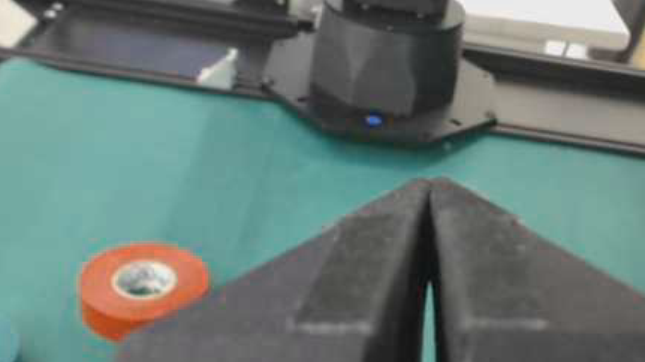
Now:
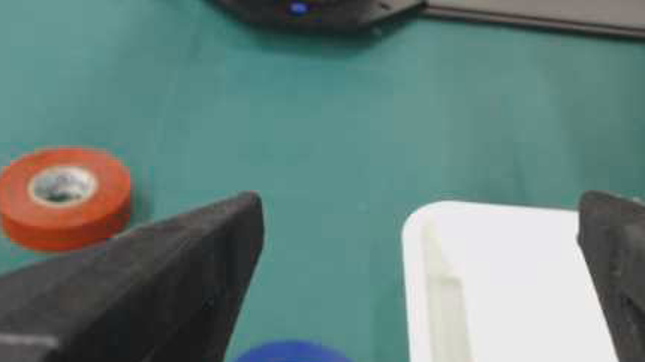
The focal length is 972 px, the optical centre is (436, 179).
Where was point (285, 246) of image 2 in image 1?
hidden
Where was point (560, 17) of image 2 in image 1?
[625, 140]
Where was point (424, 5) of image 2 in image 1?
[494, 123]
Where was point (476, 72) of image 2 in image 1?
[543, 190]
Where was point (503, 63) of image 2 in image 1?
[569, 182]
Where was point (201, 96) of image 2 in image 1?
[277, 200]
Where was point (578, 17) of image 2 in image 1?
[643, 141]
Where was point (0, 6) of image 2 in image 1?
[92, 108]
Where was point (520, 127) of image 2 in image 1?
[585, 245]
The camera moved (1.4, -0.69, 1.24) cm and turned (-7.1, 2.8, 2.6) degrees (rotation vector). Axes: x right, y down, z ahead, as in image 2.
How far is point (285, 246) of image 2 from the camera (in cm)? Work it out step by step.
Match in image 1: hidden, so can't triangulate
Estimated depth ≈ 55.7 cm
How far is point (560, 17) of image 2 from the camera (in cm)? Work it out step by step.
Match in image 1: (625, 140)
Lens distortion: small
Without the rotation = (625, 140) rotated by (7.1, -2.8, -2.6) degrees = (574, 11)
Shift in x = 574 - 560 = 14 px
Pixels from centre = 574 - 436 = 138 px
Depth = (focal length * move right - pixels from centre * move ahead) / shift = (972 * 1.4 - 138 * 1.24) / 14 = (1360.8 - 171.12) / 14 = 1189.68 / 14 = 85.0 cm
